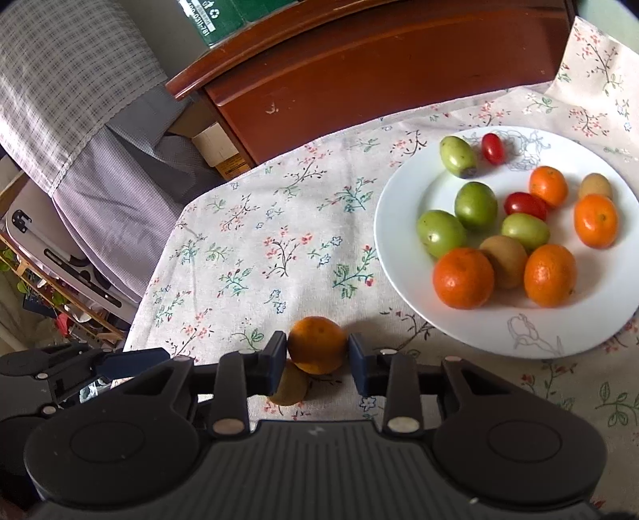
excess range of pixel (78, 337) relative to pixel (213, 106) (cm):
56.3
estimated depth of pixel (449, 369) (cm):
7.9
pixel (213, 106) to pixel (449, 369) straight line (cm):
35.7
